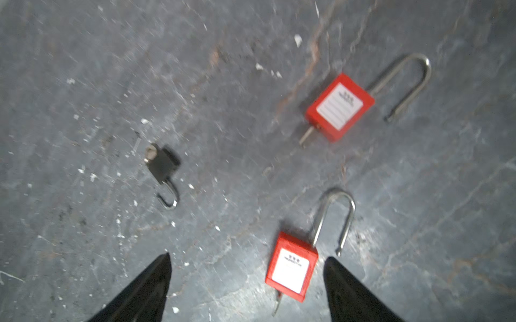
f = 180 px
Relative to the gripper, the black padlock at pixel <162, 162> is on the left.
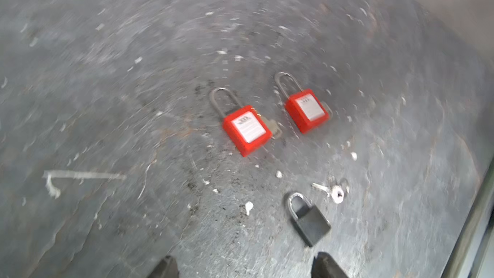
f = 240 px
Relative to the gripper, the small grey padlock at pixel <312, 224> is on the right.
